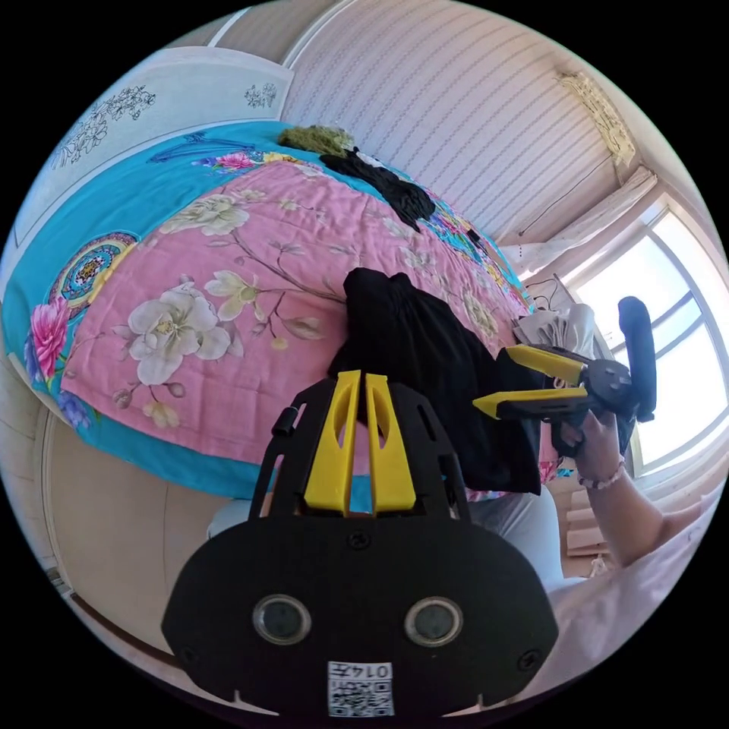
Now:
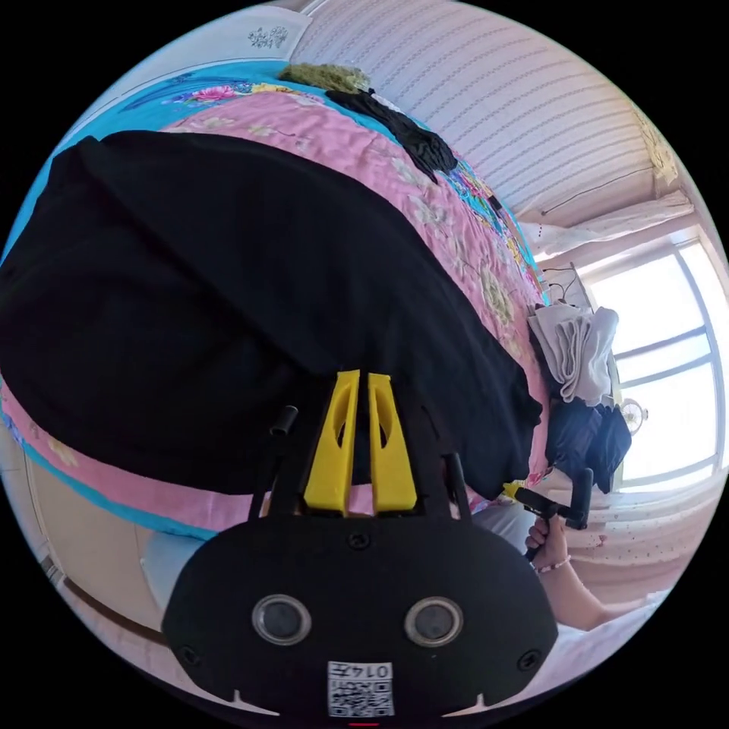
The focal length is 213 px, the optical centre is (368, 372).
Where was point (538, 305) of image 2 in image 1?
[520, 317]
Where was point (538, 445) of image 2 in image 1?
[542, 434]
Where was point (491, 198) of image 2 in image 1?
[470, 232]
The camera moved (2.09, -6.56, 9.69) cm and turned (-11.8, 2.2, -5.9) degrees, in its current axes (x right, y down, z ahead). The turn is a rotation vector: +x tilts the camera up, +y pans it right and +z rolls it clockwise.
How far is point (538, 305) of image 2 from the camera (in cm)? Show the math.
Same point in image 1: (520, 317)
Lens distortion: too large to triangulate
Estimated depth ≈ 55.3 cm
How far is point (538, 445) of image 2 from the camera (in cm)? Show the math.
Same point in image 1: (542, 434)
Lens distortion: too large to triangulate
Estimated depth ≈ 43.7 cm
